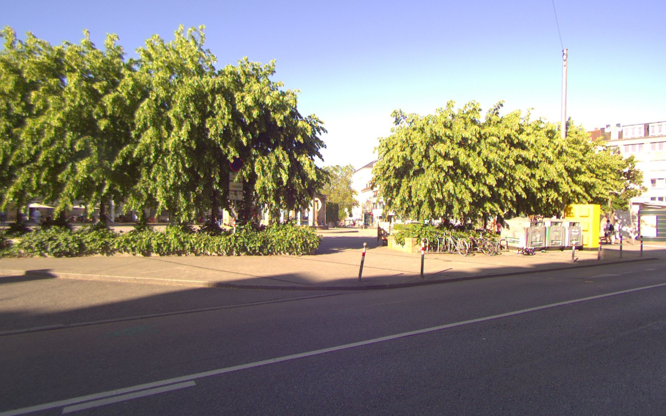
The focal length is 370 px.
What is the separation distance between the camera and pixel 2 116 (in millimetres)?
11900

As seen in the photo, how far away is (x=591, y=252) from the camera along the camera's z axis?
1716 cm

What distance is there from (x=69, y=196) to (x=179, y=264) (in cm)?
546

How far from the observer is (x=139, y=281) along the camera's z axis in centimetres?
878

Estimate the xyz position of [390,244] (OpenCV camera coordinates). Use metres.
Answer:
(2.80, 1.71, 17.89)

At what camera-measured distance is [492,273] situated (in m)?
11.1

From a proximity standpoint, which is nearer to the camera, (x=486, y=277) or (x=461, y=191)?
(x=486, y=277)

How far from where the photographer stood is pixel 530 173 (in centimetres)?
1935

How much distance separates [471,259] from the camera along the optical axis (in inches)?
535

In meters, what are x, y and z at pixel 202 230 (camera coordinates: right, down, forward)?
(-5.17, 0.84, 14.59)

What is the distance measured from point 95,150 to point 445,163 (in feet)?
45.1

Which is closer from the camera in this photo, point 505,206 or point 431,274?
point 431,274

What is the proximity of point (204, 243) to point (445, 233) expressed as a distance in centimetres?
1039

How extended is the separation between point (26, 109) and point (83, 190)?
9.47 ft

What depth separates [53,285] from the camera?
8169 millimetres

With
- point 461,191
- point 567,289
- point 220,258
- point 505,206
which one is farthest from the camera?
point 505,206

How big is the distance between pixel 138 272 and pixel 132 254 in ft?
13.9

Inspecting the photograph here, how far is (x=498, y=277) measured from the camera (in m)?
10.2

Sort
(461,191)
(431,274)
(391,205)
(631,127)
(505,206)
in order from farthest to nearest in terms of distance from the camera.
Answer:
(631,127) → (505,206) → (391,205) → (461,191) → (431,274)

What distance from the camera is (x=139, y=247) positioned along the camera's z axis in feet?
43.9

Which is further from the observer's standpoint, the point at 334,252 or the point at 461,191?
the point at 461,191

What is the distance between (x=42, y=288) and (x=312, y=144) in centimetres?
1071

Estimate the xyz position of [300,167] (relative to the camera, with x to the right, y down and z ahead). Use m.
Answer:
(-1.31, -1.60, 15.06)
